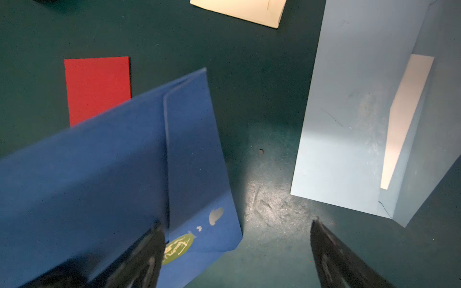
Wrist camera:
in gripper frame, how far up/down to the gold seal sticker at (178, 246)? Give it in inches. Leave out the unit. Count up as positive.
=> -1.3
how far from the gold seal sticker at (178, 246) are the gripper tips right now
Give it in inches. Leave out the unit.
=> 2.2
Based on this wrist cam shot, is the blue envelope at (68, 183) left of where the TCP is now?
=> Yes
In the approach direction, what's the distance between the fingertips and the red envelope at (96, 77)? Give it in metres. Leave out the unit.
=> 0.183
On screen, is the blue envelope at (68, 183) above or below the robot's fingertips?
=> Above
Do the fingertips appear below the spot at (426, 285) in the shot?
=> No
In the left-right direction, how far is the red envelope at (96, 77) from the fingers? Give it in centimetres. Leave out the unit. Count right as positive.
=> -20.1
